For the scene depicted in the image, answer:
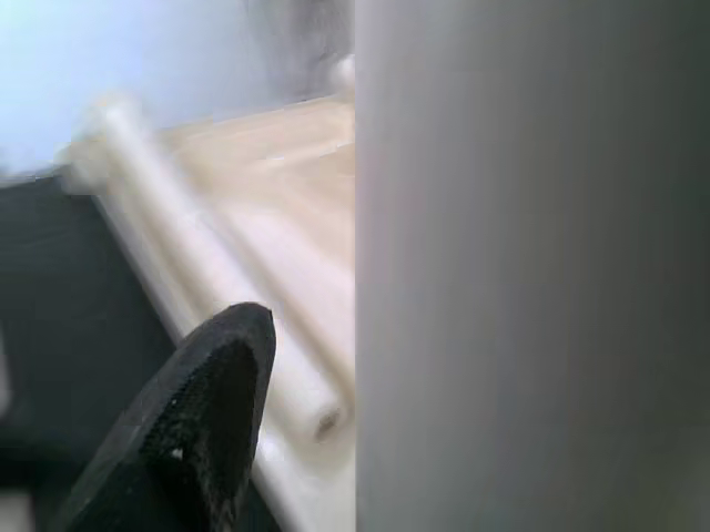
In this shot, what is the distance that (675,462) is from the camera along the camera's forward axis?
0.066m

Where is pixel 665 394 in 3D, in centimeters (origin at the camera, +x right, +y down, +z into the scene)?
(4.4, 1.9, 6.3)

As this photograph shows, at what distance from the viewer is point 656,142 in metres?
0.082

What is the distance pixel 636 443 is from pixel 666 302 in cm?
2.3

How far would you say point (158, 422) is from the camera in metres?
0.061

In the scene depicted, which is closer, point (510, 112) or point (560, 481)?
point (560, 481)

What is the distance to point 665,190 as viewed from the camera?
82 millimetres

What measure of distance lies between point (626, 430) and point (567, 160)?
0.053 m

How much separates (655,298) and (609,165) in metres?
0.036

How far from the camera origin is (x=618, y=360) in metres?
0.063

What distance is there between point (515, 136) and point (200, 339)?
0.264 feet

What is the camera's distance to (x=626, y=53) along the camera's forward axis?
8.3 cm

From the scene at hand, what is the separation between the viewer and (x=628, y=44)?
0.271ft

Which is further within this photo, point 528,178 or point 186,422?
point 528,178

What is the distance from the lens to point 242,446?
0.233 ft

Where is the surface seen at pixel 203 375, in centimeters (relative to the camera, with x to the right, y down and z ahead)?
(-2.3, 1.8, 6.9)

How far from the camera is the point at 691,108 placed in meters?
0.078

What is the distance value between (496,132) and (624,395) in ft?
0.217

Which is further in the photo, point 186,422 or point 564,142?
point 564,142

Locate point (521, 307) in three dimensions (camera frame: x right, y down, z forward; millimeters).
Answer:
(27, 7, 71)

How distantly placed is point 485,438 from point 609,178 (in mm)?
55
